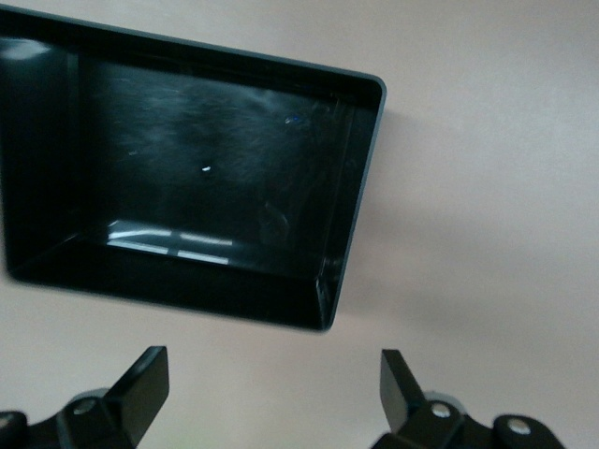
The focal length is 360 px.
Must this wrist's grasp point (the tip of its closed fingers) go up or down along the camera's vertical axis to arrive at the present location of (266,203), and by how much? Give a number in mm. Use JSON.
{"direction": "up", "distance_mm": 86}

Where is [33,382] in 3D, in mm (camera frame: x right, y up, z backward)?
(-372, -216, -497)

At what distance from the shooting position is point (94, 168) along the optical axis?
41.1 centimetres

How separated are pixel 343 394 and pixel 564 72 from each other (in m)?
0.46

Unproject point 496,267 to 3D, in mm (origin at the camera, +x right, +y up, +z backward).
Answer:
(235, -50, -435)

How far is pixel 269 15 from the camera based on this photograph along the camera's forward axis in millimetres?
360

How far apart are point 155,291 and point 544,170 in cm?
44.2

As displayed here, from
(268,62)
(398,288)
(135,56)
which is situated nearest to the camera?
(268,62)

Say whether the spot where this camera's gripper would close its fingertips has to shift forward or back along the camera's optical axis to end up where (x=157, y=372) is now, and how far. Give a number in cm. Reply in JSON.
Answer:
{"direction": "back", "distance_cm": 2.3}

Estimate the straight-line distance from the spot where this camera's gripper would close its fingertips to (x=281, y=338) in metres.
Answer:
0.32

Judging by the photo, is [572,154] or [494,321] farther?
[494,321]

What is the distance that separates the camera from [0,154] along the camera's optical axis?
329mm

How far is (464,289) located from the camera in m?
0.45

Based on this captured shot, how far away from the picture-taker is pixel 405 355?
18.68 inches

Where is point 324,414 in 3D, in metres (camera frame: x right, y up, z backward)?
(0.031, -0.265, -0.505)

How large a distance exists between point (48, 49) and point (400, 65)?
35.3 cm

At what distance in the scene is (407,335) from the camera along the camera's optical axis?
46.6 cm

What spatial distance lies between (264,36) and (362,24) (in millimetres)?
100

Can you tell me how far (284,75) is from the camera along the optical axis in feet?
1.15

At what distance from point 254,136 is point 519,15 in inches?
11.54

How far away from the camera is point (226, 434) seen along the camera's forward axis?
51.9 cm

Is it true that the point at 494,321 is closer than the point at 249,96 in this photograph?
No

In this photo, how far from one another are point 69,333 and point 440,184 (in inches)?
19.83

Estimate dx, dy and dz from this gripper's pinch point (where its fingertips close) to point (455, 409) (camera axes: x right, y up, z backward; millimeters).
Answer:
(56, 6, 58)

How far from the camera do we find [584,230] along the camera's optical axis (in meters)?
0.42

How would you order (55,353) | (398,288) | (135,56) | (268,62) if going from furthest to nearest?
(55,353) → (398,288) → (135,56) → (268,62)

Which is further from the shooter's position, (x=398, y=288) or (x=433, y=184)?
(x=398, y=288)
